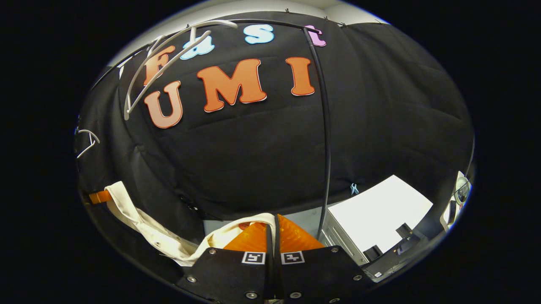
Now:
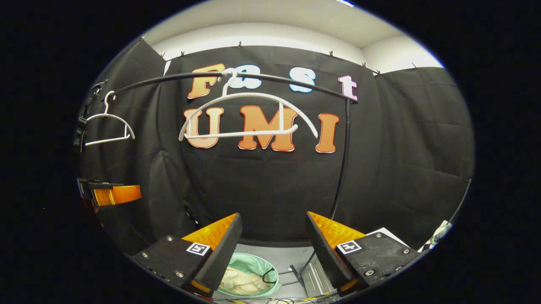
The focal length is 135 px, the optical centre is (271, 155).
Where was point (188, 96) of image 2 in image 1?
[144, 84]
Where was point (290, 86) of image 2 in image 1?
[246, 39]
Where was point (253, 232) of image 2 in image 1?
[252, 202]
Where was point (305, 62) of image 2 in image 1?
[259, 20]
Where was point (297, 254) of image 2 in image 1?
[306, 219]
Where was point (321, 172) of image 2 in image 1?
[305, 118]
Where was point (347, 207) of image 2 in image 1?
[345, 154]
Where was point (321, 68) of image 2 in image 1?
[277, 21]
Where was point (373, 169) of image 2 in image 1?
[364, 109]
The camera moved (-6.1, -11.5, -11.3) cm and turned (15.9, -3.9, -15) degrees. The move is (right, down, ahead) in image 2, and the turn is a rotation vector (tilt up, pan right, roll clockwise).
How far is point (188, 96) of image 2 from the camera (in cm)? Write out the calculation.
In image 1: (144, 84)
Lens distortion: too large to triangulate
Estimated depth ~ 81.3 cm
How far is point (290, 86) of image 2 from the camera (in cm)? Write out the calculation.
In image 1: (246, 39)
Lens distortion: too large to triangulate
Estimated depth ~ 86.0 cm
